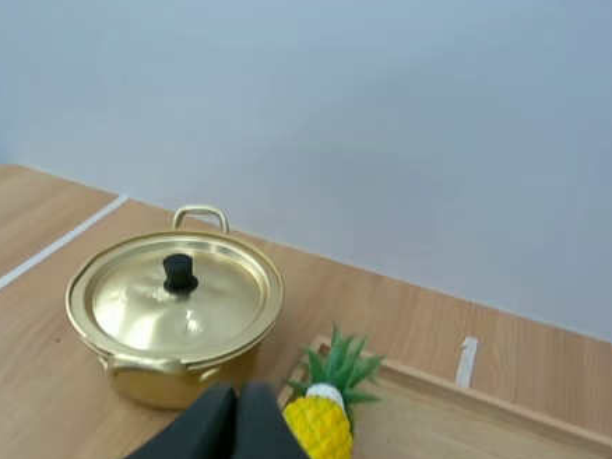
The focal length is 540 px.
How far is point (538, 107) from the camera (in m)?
0.446
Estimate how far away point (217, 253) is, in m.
0.490
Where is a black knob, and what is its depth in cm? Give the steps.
Position in the image: (180, 281)
Edges: (179, 253), (181, 294)
Size in the image = √((181 - 179)² + (294 - 253)²) = 41 px
Actual size ≈ 3.2 cm
Distance = focal length · actual size / size in the image = 540 · 3.2 / 41 = 42.1 cm
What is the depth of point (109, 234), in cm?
62.4
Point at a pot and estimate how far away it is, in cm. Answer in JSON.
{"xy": [175, 308], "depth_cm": 41.5}
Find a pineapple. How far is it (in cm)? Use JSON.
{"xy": [317, 417], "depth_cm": 35.1}
